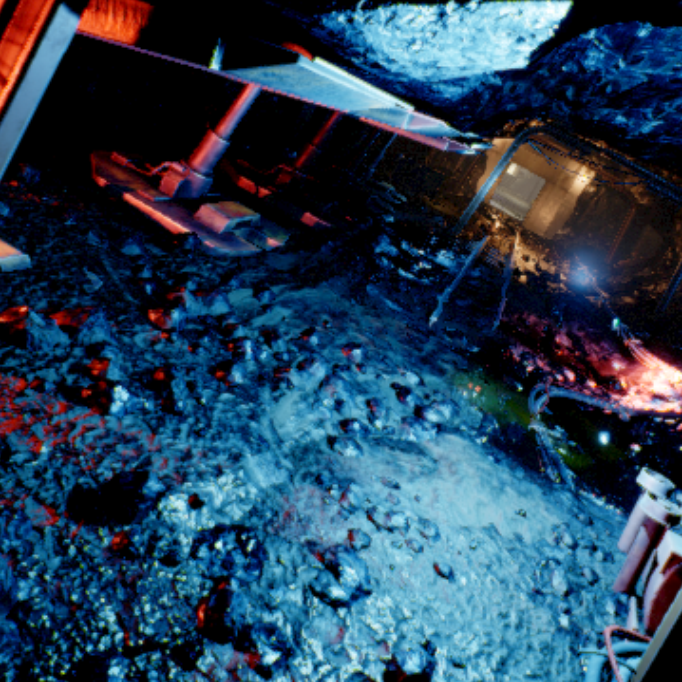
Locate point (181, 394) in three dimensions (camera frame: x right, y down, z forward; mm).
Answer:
(-901, 272, 3807)

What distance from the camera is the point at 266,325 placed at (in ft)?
18.0

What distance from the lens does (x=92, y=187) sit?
6075mm

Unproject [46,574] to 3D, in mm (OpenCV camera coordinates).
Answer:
(-1051, 819, 2576)

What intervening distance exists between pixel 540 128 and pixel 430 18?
13.0 m

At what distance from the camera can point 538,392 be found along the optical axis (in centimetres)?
756

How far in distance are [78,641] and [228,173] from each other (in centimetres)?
764

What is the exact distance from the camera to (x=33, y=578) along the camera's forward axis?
8.34 ft

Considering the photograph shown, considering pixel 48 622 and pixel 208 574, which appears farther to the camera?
pixel 208 574

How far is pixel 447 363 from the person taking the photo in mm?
6778

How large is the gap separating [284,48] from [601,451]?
616cm

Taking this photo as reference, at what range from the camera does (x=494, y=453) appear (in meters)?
5.42

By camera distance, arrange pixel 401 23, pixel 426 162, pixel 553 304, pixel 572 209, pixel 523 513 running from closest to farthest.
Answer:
pixel 401 23
pixel 523 513
pixel 553 304
pixel 426 162
pixel 572 209

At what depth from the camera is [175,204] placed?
258 inches

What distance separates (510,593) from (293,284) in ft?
12.3

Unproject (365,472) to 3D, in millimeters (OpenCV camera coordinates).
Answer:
(191, 824, 4208)

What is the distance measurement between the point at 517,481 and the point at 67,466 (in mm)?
3364

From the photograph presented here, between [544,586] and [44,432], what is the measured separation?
2.97 meters

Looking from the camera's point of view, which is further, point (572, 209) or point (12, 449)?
point (572, 209)

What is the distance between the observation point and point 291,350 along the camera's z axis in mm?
5278

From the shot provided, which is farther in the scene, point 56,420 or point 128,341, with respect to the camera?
point 128,341

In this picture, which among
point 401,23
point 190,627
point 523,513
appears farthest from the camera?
point 523,513

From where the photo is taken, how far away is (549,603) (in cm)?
383
